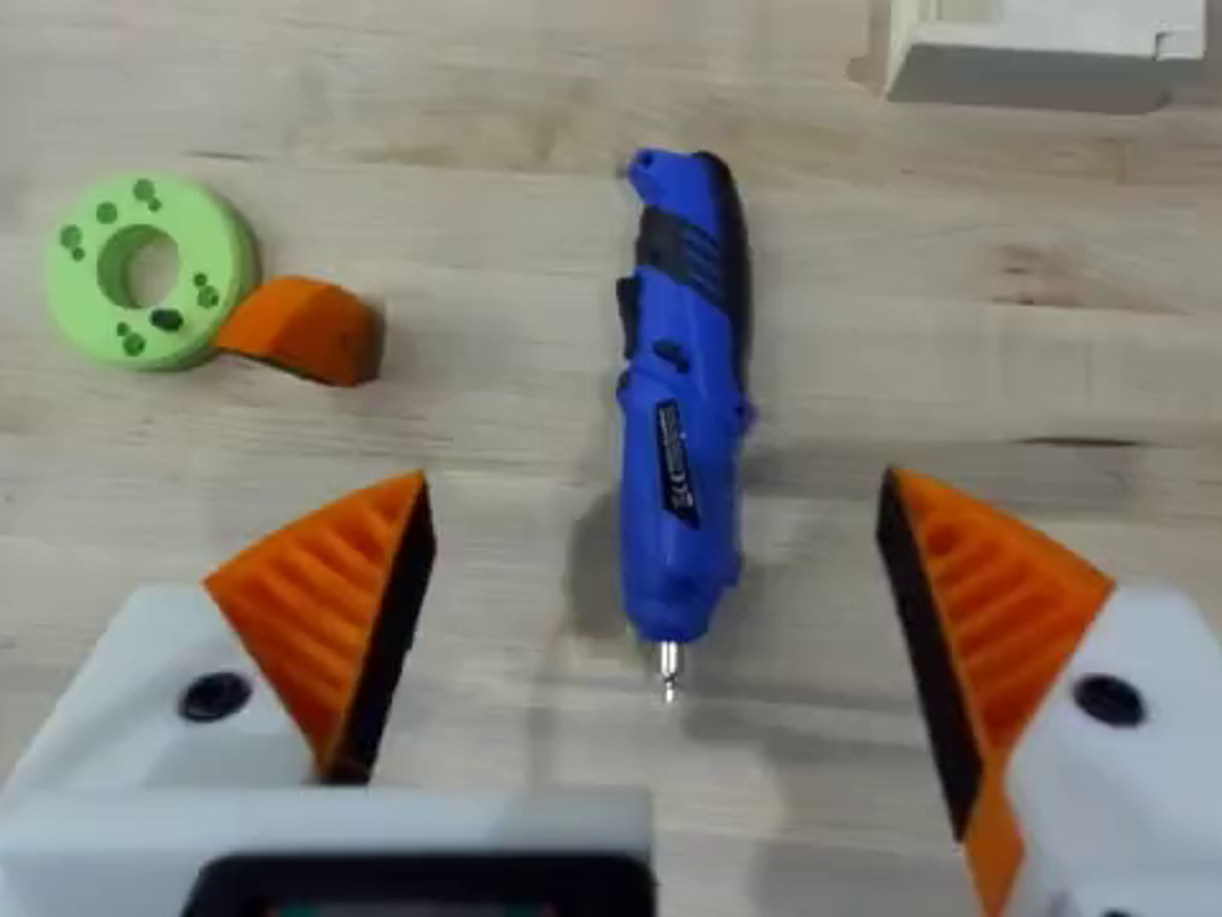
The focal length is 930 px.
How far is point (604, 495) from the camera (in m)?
0.411
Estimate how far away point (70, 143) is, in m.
0.436
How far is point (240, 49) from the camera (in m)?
0.435
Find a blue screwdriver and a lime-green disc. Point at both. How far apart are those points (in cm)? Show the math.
Blue screwdriver: pixel (686, 291), depth ~ 37.8 cm
Lime-green disc: pixel (143, 334), depth ~ 40.5 cm
Offset in the image plane ~ 23.5 cm
Depth offset = 40.5 - 37.8 = 2.7 cm
Distance = sqrt(offset in the image plane**2 + depth offset**2) = sqrt(23.5**2 + 2.7**2) = 23.7 cm
